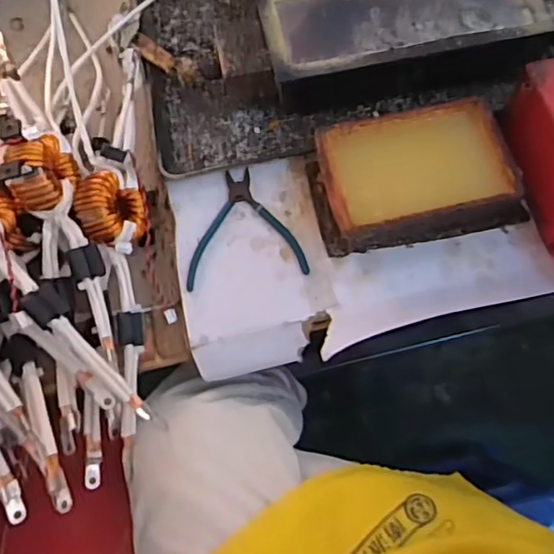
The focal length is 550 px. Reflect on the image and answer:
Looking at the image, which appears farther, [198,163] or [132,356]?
[198,163]

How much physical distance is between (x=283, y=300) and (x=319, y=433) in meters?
0.781

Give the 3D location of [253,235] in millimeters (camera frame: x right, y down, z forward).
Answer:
(-24, -48, 623)

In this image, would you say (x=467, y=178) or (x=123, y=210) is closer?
(x=467, y=178)

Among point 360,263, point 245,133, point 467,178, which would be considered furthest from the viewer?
point 245,133

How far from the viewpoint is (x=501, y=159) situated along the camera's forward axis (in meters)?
0.551

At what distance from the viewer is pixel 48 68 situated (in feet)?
2.234

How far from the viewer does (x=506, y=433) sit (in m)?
1.286

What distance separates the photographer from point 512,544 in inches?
19.04

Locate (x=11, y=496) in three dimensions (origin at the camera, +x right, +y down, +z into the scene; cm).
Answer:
(-21.0, 17.2, 52.0)

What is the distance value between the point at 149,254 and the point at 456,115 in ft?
1.230

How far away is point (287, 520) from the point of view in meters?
0.541

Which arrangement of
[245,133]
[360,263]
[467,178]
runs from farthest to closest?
[245,133], [360,263], [467,178]

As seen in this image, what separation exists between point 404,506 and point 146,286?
0.348m

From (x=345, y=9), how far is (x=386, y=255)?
0.984ft

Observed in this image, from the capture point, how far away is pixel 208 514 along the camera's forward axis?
21.53 inches

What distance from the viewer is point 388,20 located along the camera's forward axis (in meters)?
0.603

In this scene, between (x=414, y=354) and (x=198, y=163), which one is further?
(x=414, y=354)

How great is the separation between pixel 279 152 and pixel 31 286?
0.943ft

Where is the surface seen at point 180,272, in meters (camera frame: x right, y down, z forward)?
(-0.101, -0.009, 0.618)

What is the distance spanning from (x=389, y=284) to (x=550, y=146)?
0.220 metres

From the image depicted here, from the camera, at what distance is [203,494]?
0.557 m

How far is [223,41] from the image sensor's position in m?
0.629
